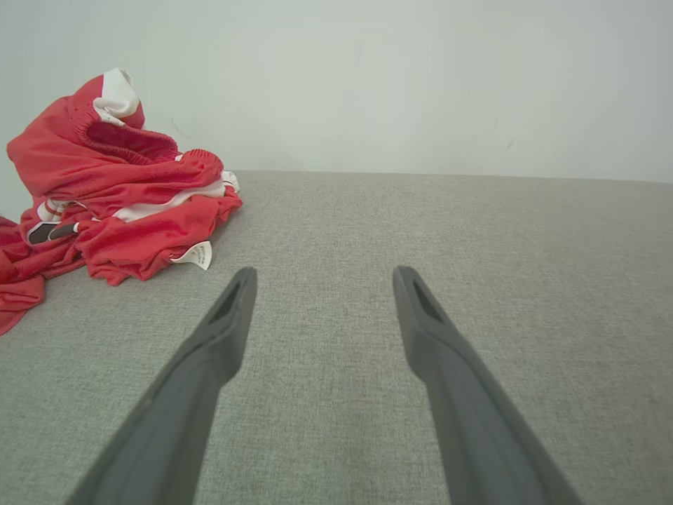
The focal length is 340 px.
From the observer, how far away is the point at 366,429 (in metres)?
0.17

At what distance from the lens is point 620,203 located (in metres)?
0.37

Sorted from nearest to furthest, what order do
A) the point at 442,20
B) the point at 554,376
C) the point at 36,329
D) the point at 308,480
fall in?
the point at 308,480, the point at 554,376, the point at 36,329, the point at 442,20

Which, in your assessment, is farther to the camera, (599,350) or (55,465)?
(599,350)

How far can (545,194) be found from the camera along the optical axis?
0.39 m

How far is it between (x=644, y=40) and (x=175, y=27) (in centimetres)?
72.8

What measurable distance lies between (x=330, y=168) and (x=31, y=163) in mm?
455

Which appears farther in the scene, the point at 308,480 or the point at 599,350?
the point at 599,350

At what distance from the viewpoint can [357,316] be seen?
0.23 m

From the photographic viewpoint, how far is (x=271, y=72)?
558mm

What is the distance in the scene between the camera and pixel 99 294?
0.25 meters

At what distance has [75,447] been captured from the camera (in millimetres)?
162

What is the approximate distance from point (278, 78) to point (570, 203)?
46.3cm

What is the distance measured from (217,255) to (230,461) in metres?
0.17

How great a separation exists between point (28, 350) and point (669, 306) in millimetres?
448

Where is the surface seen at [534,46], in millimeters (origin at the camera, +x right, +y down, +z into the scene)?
(304, -316, 526)

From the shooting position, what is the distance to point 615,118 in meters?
0.57

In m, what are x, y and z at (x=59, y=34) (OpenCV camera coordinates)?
(-0.466, -0.370, 0.533)

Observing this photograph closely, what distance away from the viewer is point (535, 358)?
202 millimetres

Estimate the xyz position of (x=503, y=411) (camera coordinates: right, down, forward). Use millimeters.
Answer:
(31, 30, 62)

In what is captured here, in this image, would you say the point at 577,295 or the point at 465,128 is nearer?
the point at 577,295

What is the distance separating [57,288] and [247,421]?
209mm

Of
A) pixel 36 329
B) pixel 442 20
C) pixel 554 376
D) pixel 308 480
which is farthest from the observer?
pixel 442 20
